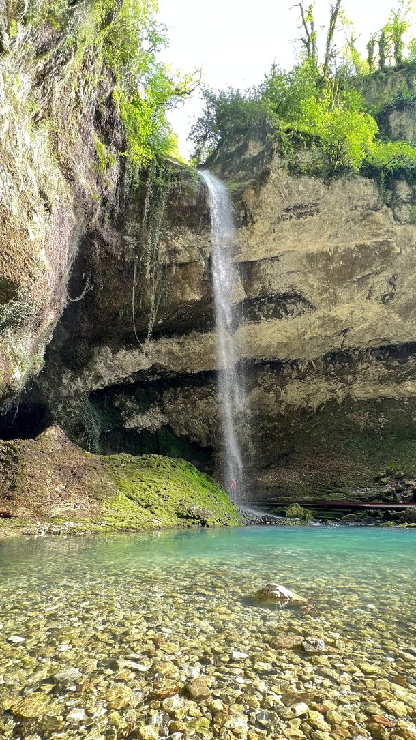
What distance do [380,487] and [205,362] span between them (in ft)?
24.5

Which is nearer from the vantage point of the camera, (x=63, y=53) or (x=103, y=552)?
(x=103, y=552)

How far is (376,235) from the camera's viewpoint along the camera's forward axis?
504 inches

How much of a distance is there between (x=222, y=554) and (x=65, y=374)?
10.2 m

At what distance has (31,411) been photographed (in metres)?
13.4

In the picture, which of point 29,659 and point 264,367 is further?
point 264,367

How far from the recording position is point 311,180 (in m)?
12.6

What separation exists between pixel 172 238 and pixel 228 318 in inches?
129

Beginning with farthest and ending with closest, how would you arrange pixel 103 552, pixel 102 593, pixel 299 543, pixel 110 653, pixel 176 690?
1. pixel 299 543
2. pixel 103 552
3. pixel 102 593
4. pixel 110 653
5. pixel 176 690

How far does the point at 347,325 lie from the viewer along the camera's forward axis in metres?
14.2

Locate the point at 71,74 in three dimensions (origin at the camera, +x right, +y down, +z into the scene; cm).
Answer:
(-250, -544, 746)

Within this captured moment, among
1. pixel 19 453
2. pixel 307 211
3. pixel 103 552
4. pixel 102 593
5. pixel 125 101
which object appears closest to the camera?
pixel 102 593

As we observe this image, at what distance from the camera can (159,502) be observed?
8980mm

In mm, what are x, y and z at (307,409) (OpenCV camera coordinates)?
(3867, 1543, 15625)

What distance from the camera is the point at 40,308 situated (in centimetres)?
799

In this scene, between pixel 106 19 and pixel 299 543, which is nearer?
pixel 299 543

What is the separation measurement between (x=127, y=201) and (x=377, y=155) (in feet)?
26.7

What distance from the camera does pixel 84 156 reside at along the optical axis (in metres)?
8.91

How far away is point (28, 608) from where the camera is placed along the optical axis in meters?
2.50

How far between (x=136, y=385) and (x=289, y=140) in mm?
9728

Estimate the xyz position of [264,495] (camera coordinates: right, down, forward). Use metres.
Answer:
(2.07, 4.63, 14.77)

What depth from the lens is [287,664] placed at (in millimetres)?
1782

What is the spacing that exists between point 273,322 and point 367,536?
8.28 metres
